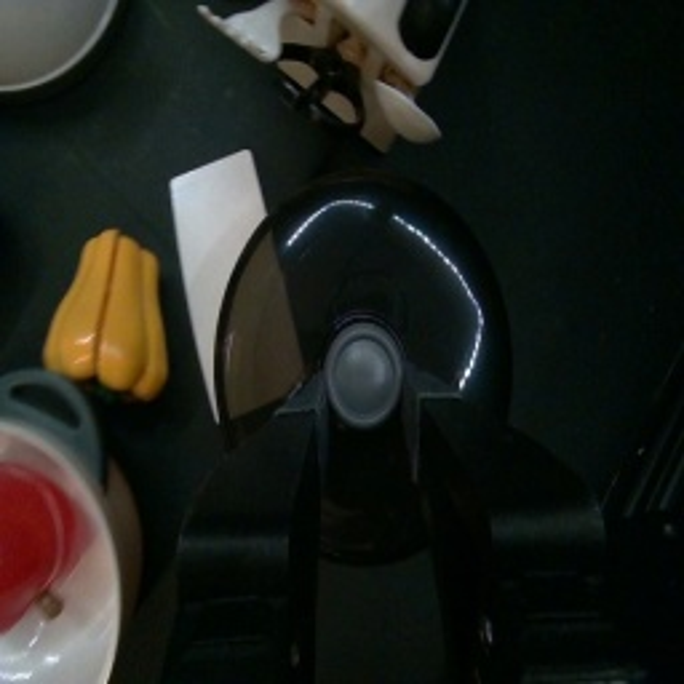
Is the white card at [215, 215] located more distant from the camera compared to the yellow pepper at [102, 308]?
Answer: Yes.
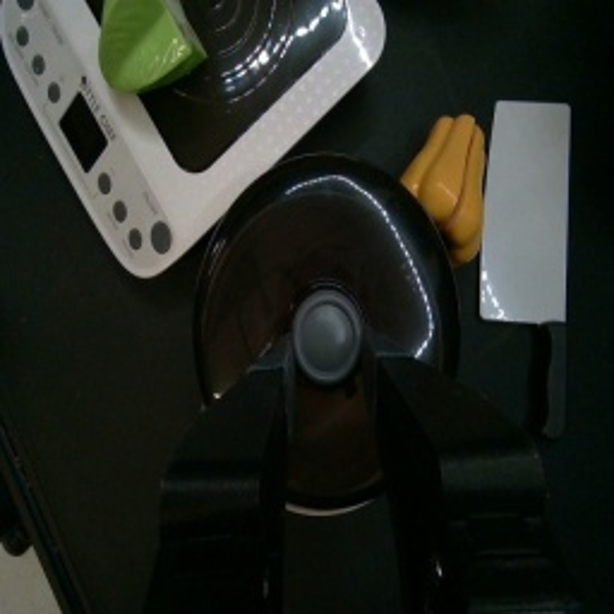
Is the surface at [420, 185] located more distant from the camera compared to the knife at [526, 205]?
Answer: No.
